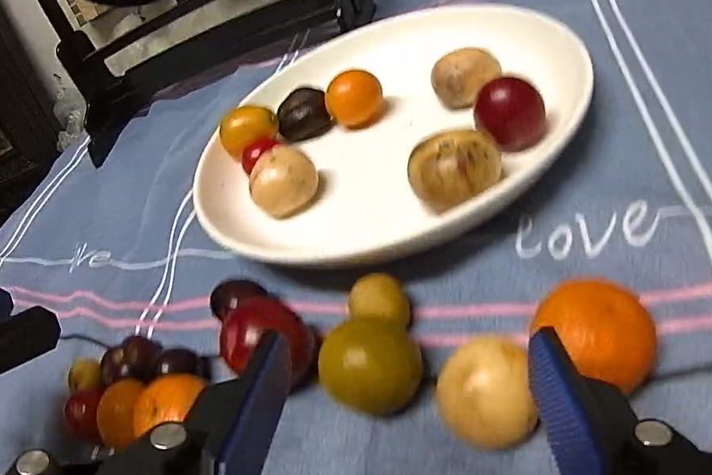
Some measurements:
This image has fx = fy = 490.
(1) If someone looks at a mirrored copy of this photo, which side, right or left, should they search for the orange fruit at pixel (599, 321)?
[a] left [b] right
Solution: a
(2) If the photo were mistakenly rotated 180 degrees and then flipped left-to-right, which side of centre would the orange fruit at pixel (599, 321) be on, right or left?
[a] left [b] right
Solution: b
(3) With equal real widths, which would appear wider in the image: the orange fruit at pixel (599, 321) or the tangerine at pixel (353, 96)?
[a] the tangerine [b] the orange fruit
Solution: b
